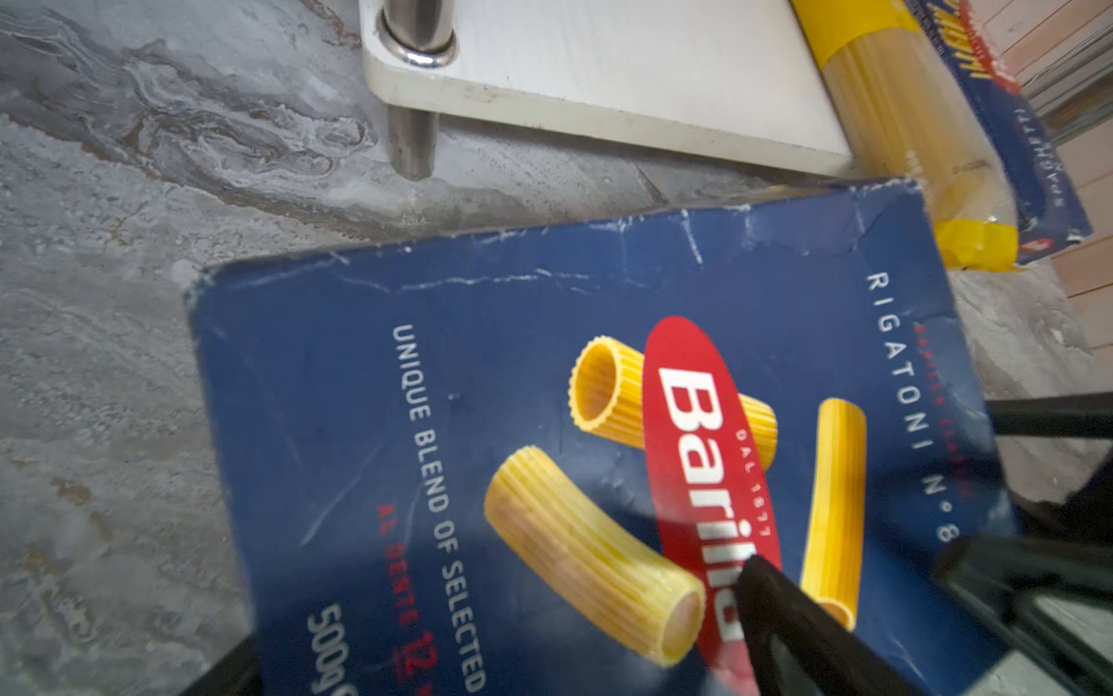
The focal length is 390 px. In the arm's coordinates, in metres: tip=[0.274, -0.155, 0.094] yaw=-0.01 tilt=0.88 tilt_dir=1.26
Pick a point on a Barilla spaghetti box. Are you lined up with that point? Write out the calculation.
Barilla spaghetti box: pixel (527, 424)
Going straight down, the gripper lands at: (541, 585)
Gap right in the picture ≈ -0.010 m
Gap up in the picture ≈ 0.032 m
Picture right, in the arm's axes = (cos(yaw), sin(yaw)) = (cos(-0.01), sin(-0.01)) = (1.000, -0.010)
Picture up, in the arm's axes = (-sin(yaw), cos(yaw)) = (0.010, 1.000)
Move = gap right × picture right + gap up × picture up = -0.010 × (1.000, -0.010) + 0.032 × (0.010, 1.000) = (-0.010, 0.032) m
Goal = tip + move = (0.274, -0.155) + (-0.010, 0.032) = (0.264, -0.123) m
Distance to move = √((-0.010)² + 0.032²) = 0.034 m
Lined up (within 0.02 m)? 0.034 ≥ 0.02, so no
